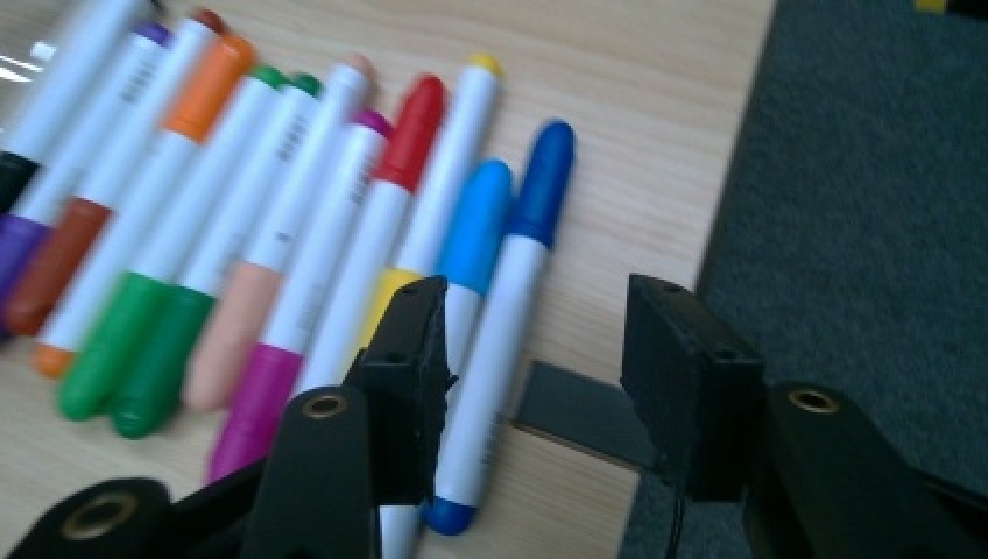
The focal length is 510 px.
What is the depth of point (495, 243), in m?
0.165
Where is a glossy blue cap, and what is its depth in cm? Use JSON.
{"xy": [448, 518], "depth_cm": 14.0}
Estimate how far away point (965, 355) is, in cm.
76.4
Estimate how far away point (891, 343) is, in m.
0.777
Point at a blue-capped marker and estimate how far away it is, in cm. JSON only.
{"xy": [478, 399], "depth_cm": 15.0}
